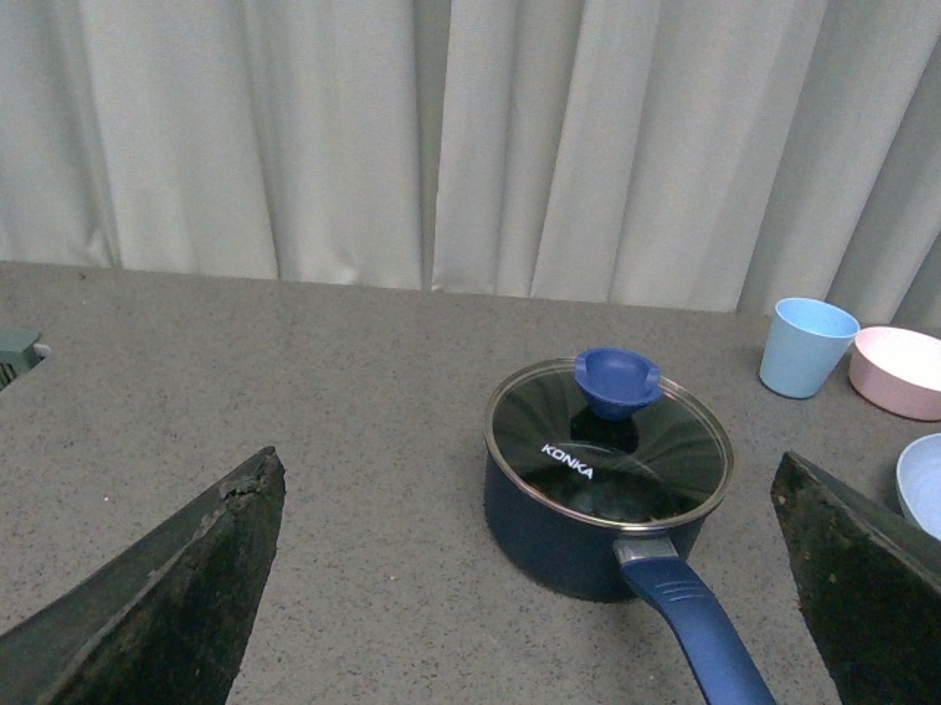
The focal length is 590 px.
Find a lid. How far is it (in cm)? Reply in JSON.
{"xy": [569, 463], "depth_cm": 35.6}
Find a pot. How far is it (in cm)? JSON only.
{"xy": [599, 503], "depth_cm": 34.0}
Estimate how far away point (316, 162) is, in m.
0.67
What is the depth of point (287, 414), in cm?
52.4
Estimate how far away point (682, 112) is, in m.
0.61
